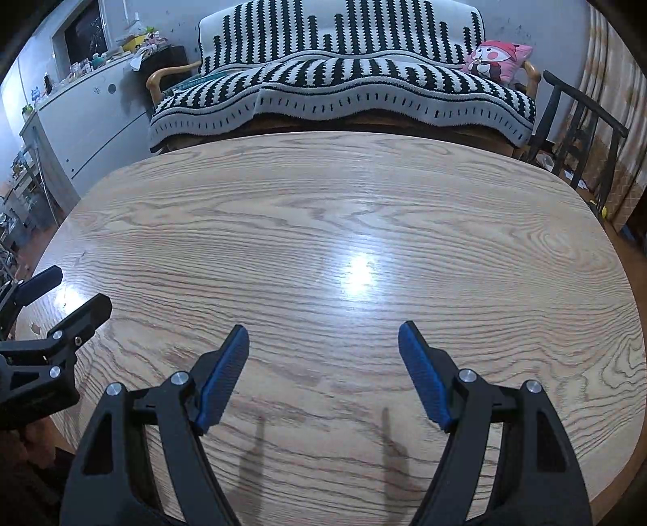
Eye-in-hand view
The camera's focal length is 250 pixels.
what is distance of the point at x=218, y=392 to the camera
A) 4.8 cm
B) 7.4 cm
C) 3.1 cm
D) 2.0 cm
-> B
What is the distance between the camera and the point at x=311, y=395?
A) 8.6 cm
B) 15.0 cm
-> B
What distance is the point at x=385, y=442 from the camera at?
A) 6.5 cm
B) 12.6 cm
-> B
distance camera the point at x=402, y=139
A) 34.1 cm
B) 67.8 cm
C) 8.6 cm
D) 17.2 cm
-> A
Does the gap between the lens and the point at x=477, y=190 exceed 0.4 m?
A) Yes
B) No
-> B
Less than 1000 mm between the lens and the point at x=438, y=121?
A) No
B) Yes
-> B
